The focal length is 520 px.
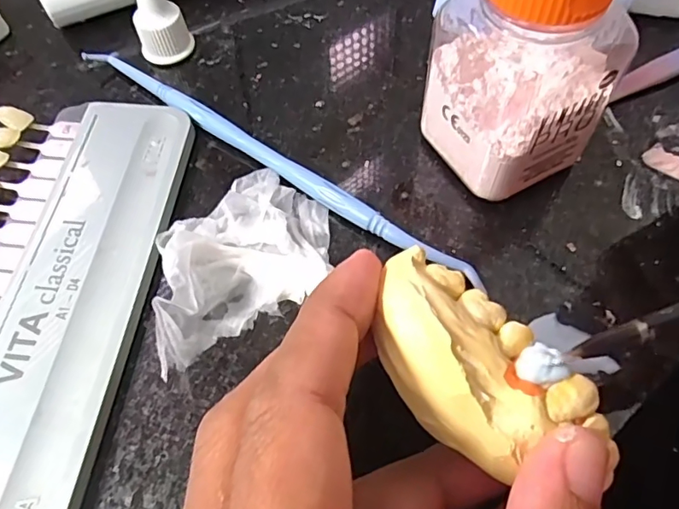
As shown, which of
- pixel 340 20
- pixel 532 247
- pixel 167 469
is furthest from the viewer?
pixel 340 20

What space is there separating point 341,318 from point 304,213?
7.0 centimetres

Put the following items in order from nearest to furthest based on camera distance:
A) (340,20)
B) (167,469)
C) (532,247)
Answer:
(167,469) < (532,247) < (340,20)

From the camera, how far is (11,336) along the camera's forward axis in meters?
0.138

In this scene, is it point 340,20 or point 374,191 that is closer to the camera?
point 374,191

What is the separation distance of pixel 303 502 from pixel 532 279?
10.2 cm

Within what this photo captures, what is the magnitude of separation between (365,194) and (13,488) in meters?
0.120

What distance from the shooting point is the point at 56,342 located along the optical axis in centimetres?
13.7

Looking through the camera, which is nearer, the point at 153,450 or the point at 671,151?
the point at 153,450

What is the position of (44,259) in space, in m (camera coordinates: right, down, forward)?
(-0.086, 0.001, 0.150)

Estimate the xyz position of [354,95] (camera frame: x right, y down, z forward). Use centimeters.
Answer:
(0.6, -5.8, 18.7)

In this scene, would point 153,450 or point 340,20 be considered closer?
point 153,450

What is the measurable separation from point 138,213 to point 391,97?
95 mm

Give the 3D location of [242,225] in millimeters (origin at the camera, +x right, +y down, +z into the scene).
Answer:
(-30, -9, 158)

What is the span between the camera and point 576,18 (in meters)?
0.115

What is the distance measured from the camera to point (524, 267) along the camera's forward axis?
15.0 cm

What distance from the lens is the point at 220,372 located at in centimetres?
13.8

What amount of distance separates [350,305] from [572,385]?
0.151ft

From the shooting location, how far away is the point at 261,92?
190 millimetres

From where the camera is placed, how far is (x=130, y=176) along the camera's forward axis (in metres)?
0.165

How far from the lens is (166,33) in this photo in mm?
190

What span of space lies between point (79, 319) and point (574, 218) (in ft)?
0.480

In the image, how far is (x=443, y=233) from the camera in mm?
157
